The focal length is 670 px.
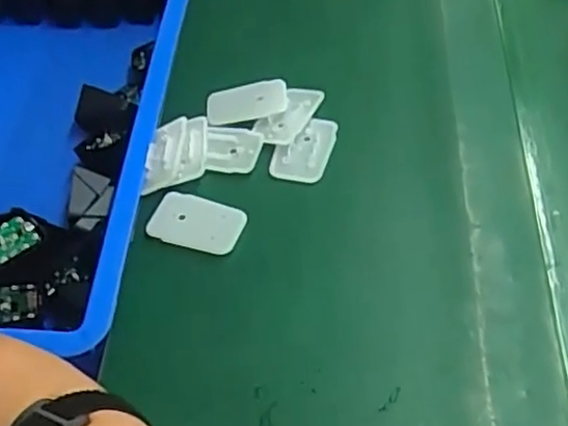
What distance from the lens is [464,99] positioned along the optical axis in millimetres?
572

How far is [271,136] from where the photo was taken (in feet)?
1.785

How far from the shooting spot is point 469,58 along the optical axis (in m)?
0.585

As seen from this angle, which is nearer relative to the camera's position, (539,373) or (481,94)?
(539,373)

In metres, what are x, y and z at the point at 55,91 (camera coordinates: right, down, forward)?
(-0.263, -0.137, 0.783)

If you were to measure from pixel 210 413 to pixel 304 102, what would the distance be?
271 millimetres

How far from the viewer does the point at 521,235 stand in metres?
0.475

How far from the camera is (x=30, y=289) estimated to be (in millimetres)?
558

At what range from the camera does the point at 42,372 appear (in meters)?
0.327

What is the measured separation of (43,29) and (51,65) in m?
0.056

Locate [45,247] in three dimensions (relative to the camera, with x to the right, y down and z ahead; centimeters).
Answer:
(-21.2, 3.2, 59.0)

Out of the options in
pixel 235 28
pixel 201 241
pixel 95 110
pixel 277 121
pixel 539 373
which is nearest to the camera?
pixel 539 373

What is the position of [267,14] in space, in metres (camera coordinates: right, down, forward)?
(-0.023, -0.264, 0.925)

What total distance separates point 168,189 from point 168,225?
0.034 metres

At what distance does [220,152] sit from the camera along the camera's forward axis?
1.757ft

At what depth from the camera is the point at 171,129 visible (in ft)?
1.782

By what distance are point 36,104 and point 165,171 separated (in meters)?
0.366

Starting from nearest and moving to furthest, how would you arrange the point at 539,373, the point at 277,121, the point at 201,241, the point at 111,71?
the point at 539,373 → the point at 201,241 → the point at 277,121 → the point at 111,71

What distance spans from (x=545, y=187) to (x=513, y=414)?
0.192 metres

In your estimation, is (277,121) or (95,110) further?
(95,110)

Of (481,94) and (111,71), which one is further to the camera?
(111,71)

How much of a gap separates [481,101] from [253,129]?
0.624 feet

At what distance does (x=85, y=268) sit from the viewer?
607mm
